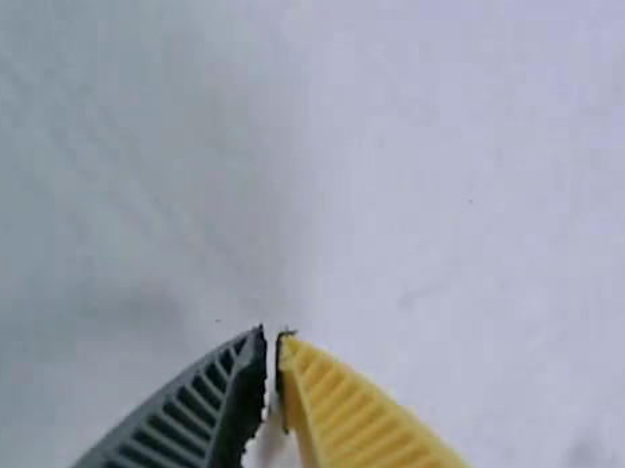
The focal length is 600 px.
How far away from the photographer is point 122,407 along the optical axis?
0.460ft

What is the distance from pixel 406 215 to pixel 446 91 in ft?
0.116

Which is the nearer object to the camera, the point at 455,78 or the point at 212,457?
the point at 212,457

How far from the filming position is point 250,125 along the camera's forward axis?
0.153 metres

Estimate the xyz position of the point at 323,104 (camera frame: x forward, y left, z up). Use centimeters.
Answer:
(15.6, -0.3, 3.3)

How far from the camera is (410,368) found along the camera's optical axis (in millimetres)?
153

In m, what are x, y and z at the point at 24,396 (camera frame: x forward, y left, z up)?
(0.138, 0.066, -0.037)

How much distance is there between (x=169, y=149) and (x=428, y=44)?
7.4cm

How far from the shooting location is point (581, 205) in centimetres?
16.5

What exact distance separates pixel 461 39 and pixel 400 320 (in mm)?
77

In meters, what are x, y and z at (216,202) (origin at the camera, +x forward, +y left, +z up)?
(0.149, 0.024, 0.008)

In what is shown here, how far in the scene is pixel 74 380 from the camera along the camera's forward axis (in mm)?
140

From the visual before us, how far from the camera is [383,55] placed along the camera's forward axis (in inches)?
6.33

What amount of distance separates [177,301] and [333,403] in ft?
0.177

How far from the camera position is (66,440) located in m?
0.138

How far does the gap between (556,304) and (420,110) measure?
6.3cm

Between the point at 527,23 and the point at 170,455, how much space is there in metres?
0.145

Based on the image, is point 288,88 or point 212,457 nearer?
point 212,457

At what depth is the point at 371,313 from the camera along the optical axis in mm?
153

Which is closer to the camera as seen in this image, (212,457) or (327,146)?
(212,457)

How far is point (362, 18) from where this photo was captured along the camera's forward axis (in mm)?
161
